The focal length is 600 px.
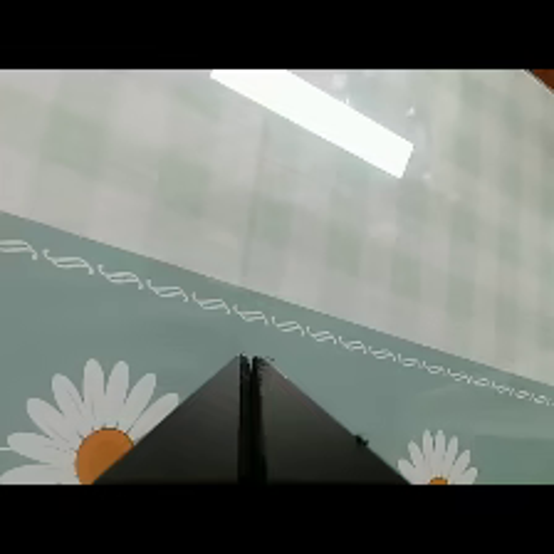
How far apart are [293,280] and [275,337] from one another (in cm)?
4.9

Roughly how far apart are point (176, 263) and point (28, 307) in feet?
0.340

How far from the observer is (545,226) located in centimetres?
69.5

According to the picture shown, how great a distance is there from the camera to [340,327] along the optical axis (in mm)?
486

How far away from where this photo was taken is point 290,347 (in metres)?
0.454

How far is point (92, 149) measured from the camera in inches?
15.04

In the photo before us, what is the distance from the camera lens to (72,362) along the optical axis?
0.353 meters

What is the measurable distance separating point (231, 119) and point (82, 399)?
0.762 feet

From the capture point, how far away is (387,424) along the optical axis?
50.3 centimetres

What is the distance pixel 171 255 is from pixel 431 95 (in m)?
0.352

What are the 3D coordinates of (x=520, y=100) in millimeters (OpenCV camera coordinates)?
(312, -222, 706)

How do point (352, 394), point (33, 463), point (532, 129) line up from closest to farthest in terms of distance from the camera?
point (33, 463), point (352, 394), point (532, 129)

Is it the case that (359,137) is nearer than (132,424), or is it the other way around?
(132,424)

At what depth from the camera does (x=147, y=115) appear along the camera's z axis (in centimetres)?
40.9

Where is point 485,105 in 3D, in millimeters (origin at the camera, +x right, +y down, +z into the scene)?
(253, -202, 659)

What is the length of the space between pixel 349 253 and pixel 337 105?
13.2cm

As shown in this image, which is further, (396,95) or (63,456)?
(396,95)

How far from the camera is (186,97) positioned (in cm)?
43.0

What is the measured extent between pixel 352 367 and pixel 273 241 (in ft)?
0.409

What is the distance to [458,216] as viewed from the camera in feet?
1.969

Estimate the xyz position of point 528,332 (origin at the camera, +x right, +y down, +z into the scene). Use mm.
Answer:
(293, 50, 644)

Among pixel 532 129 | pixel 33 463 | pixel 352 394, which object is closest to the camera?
pixel 33 463

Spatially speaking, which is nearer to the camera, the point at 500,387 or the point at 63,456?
the point at 63,456
